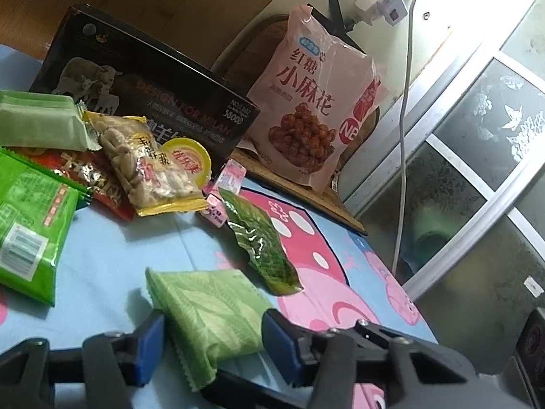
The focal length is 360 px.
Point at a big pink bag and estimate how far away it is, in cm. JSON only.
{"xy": [316, 98], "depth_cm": 46.9}
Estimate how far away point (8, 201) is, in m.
0.136
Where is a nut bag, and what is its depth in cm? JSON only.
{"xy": [142, 165], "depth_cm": 21.5}
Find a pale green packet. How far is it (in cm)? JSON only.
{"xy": [216, 318], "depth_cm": 16.5}
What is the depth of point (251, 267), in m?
0.267
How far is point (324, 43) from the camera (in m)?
0.446
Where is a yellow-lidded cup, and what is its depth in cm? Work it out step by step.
Position in the image: (187, 155)
Edges: (171, 139), (210, 175)
Size in the image = sqrt((210 - 171)^2 + (175 - 139)^2) = 53 px
Real size ≈ 4.1 cm
Depth = focal length * real size / size in the image = 360 * 4.1 / 53 = 27.8 cm
